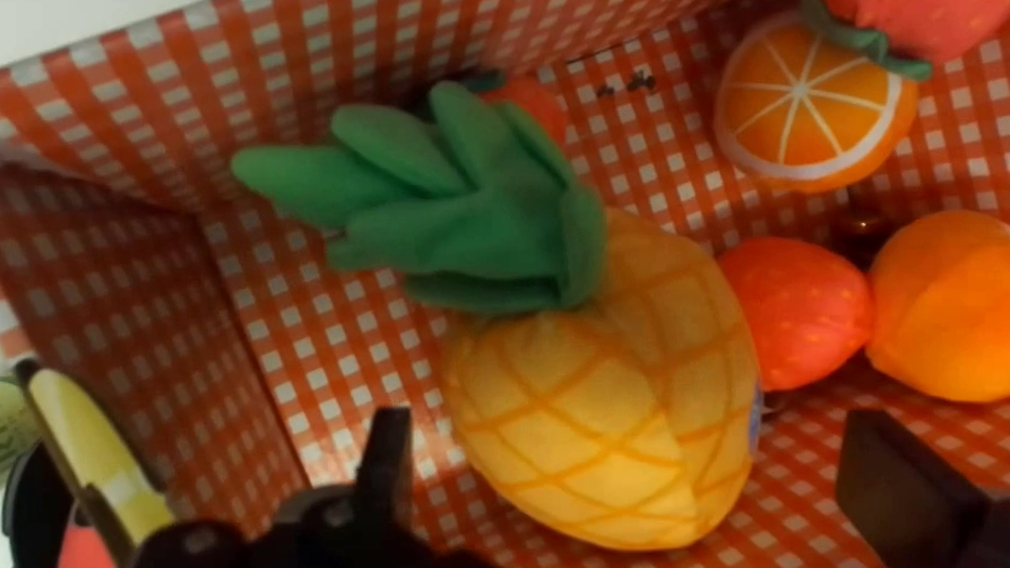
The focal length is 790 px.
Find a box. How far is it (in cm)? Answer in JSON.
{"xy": [142, 276], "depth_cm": 20.3}
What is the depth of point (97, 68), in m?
0.15
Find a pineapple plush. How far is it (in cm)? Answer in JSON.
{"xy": [598, 371], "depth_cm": 17.6}
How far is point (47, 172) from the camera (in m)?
0.18
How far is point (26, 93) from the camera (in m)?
0.14
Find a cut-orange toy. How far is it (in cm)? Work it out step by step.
Location: (814, 106)
Opposite edges: (726, 67), (884, 158)
Apparent span = √((884 - 726)² + (158 - 67)²) = 182 px
Actual span ≈ 5.3 cm
Distance = focal length × actual span / apparent span = 790 × 5.3 / 182 = 23.0 cm
